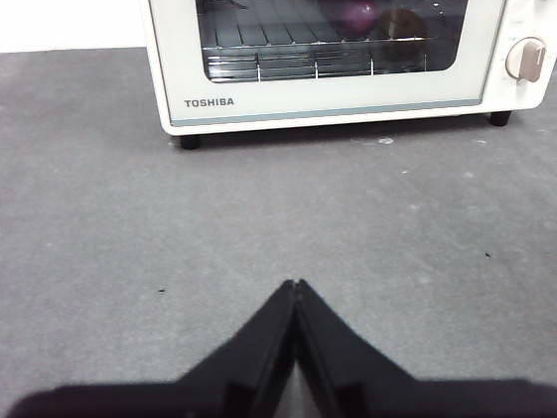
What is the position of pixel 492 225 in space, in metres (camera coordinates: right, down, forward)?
(0.161, 0.013, 0.334)

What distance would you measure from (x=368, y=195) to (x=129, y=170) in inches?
8.32

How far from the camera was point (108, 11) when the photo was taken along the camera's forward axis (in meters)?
0.675

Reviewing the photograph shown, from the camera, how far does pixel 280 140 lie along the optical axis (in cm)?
44.8

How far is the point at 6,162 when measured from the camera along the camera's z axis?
42.1 cm

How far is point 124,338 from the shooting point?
0.260m

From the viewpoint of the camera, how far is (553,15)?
1.240 ft

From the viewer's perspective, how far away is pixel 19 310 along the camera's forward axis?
278 mm

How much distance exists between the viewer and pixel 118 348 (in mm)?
255

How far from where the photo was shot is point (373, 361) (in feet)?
0.274

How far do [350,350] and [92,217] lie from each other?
30.6cm

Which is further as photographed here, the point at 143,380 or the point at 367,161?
the point at 367,161

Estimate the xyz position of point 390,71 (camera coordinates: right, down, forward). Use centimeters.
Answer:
(10.0, -12.3, 39.9)

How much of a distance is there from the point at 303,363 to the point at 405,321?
0.173 m

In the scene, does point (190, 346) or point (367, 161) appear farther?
point (367, 161)

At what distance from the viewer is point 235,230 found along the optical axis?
1.097ft

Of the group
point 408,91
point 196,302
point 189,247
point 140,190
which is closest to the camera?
point 196,302

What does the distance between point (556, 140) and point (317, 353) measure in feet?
1.489

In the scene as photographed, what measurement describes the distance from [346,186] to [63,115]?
32.6cm

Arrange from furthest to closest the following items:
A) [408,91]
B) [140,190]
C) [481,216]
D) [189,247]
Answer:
[408,91] → [140,190] → [481,216] → [189,247]

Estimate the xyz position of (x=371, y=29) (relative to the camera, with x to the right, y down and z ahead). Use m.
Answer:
(0.079, -0.151, 0.376)

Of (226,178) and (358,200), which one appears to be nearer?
(358,200)

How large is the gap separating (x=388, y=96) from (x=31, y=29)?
0.560m
